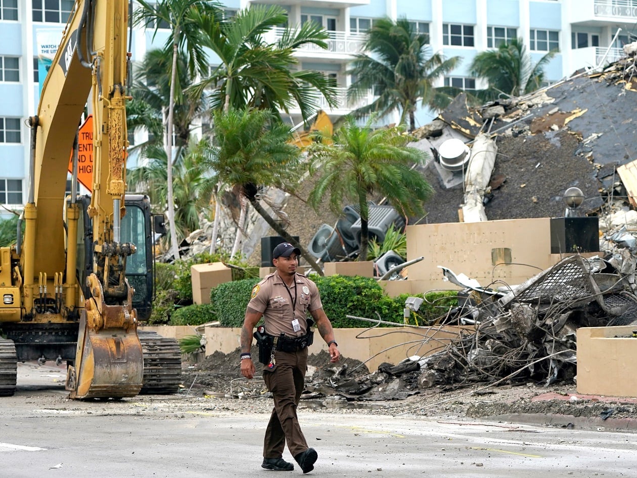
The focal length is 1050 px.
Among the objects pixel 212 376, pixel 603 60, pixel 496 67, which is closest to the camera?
pixel 212 376

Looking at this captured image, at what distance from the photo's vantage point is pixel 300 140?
3165 centimetres

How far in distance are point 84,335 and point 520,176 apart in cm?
1647

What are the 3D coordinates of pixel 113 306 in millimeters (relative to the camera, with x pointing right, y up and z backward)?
(-2649, -872, -13520)

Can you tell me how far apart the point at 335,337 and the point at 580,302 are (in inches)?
180

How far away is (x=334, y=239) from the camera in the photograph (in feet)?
81.5

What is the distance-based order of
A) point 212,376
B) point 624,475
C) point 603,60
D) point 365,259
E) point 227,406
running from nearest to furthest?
1. point 624,475
2. point 227,406
3. point 212,376
4. point 365,259
5. point 603,60

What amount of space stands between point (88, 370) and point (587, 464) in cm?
715

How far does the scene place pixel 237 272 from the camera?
76.1 feet

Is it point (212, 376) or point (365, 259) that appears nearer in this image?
point (212, 376)

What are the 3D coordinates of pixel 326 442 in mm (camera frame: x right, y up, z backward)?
(78, -1950, -10039)

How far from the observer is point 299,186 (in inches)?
984

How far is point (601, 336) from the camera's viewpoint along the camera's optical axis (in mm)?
13617

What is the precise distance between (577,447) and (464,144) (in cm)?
2032

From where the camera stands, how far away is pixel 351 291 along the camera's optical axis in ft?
59.1

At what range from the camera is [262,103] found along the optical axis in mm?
26494

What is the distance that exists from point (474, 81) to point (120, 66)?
49.7 meters

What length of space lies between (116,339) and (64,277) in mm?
3414

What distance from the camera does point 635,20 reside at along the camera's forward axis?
67147 millimetres

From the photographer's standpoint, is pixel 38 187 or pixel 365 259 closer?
pixel 38 187

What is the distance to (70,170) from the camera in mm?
16968

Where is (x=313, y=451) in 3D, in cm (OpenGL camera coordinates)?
(-3, -163, -801)

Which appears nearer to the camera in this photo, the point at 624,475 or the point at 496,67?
the point at 624,475
